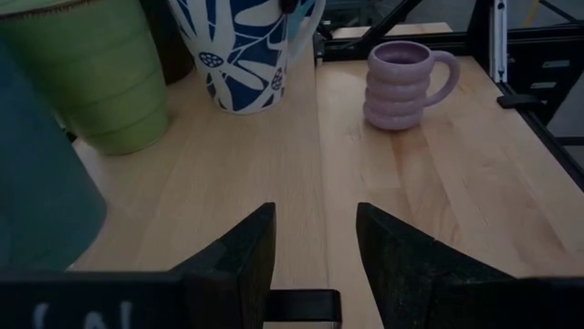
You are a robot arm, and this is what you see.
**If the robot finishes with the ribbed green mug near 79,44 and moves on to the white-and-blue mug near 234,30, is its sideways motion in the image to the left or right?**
Right

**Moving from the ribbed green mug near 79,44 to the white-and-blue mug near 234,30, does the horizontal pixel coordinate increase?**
Yes

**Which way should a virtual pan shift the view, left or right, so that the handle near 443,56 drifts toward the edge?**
Left

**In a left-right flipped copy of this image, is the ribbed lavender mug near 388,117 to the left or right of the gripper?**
Left

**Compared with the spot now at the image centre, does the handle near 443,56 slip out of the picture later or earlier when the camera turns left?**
Earlier

